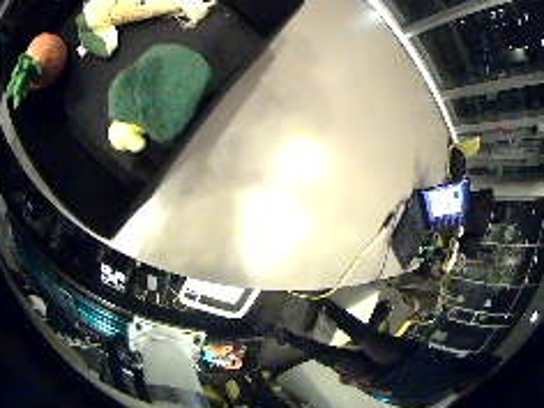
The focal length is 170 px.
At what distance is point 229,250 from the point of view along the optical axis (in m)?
0.339

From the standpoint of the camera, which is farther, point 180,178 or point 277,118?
point 277,118

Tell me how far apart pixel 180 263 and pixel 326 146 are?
1.240 ft

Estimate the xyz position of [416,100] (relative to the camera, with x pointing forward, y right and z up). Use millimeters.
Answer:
(506, 641, 391)

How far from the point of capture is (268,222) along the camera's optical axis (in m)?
0.354

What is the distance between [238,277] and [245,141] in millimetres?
272

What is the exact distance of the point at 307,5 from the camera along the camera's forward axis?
22.9 centimetres

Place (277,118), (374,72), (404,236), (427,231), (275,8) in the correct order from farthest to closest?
(427,231)
(404,236)
(374,72)
(277,118)
(275,8)

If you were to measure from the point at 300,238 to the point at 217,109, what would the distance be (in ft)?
1.030

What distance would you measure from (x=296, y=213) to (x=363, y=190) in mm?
219

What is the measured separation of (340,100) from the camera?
343 mm

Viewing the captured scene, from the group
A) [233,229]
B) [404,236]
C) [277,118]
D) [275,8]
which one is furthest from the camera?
[404,236]

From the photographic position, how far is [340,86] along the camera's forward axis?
13.11 inches

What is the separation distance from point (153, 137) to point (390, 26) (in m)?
2.048

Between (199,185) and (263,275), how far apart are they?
233mm

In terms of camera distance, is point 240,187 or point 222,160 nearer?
point 222,160

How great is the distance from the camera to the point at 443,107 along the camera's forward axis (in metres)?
1.466

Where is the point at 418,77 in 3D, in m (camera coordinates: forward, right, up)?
(0.496, 0.722, 0.534)

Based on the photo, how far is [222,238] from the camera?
32.6 cm

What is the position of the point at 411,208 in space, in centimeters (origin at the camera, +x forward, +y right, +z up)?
(59.6, 55.3, -6.6)

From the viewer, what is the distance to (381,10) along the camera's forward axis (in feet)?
2.267

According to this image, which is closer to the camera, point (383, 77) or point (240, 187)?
point (240, 187)

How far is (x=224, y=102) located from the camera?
0.832ft
